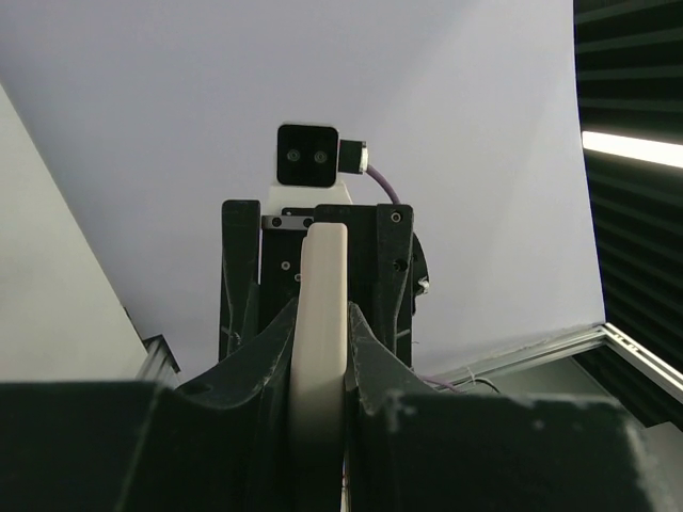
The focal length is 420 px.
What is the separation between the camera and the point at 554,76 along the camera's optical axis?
0.773 m

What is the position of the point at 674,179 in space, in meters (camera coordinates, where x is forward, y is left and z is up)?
(2.071, -1.677, 0.406)

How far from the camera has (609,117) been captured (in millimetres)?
2388

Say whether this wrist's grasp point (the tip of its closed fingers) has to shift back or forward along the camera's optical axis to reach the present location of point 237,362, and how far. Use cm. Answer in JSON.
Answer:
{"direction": "back", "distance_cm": 6.0}

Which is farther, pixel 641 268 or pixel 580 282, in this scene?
pixel 641 268

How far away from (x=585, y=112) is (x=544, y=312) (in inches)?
87.15

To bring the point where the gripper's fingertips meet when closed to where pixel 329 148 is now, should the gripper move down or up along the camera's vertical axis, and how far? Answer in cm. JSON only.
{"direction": "up", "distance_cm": 9.1}

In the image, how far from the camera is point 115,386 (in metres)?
0.034

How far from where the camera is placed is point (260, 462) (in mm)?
63

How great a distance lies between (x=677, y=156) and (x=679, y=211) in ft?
0.981

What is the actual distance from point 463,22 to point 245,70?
1.264ft

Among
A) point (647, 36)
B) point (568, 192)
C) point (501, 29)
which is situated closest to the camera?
point (501, 29)

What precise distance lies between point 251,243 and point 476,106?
26.20 inches

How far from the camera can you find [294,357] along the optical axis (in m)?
0.094

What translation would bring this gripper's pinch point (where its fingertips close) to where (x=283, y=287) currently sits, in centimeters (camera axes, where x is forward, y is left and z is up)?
(11.0, 2.9, 0.1)

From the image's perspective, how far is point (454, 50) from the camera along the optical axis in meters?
0.736

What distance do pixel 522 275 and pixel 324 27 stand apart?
2.052 feet

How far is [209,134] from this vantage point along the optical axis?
716 millimetres

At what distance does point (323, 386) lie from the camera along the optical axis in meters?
0.089

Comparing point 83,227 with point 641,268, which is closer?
point 83,227

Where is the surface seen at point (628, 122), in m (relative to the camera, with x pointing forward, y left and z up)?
(2.268, -1.580, 0.759)

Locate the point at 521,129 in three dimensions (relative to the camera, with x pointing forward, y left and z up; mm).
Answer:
(797, -348, 251)

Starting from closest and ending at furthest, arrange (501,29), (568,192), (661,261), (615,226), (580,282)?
1. (501,29)
2. (568,192)
3. (580,282)
4. (661,261)
5. (615,226)

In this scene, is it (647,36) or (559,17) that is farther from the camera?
(647,36)

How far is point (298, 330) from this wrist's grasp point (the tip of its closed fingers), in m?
0.047

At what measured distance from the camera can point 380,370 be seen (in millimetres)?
85

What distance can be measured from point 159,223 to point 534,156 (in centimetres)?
72.3
